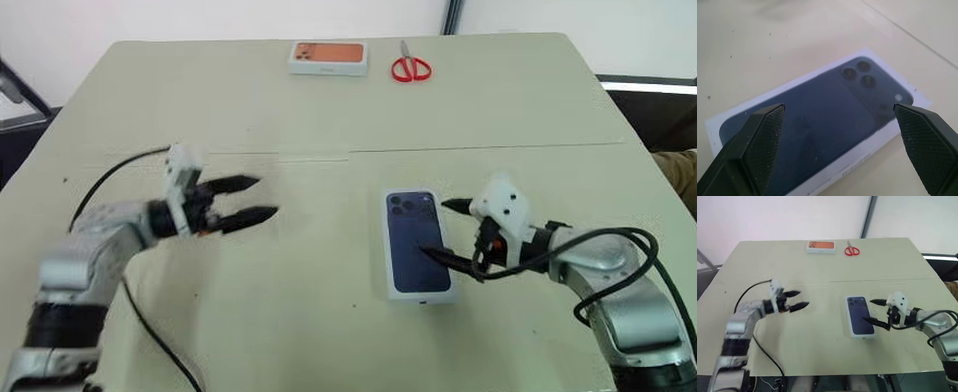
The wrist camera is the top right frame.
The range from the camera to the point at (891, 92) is 14.9 cm.
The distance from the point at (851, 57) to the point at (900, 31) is 12.0 cm.
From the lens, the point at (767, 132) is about 7.3 cm away.
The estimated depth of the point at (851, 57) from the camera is 17.8 cm.
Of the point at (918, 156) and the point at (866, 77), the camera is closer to the point at (918, 156).
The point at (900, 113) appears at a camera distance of 9.4 cm.
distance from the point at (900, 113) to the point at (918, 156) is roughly 2.6 cm
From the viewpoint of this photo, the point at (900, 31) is 24.1 cm away.
